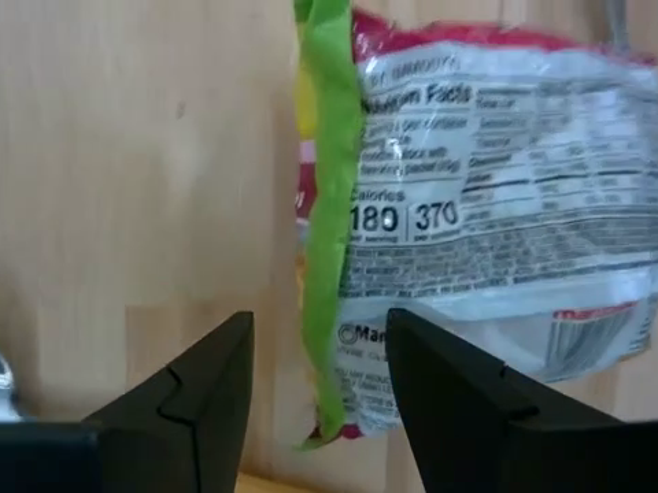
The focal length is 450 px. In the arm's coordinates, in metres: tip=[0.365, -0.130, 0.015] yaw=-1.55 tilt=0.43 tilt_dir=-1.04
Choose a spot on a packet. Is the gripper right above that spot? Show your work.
Packet: pixel (490, 217)
Spot straight below the gripper: (323, 327)
Gap right in the image ~ 0.033 m
Gap up in the image ~ 0.028 m
Image right, in the arm's axes = (cos(yaw), sin(yaw)) = (cos(-1.55), sin(-1.55)) = (0.021, -1.000)
Image up, in the arm's axes = (-sin(yaw), cos(yaw)) = (1.000, 0.021)
Move = gap right * image right + gap up * image up = 0.033 * (0.021, -1.000) + 0.028 * (1.000, 0.021) = (0.029, -0.032) m
New position = tip + move = (0.365, -0.130) + (0.029, -0.032) = (0.394, -0.162) m
Distance to move = sqrt(0.029**2 + (-0.032)**2) = 0.043 m
Lined up (within 0.02 m)? 0.043 >= 0.02, so no
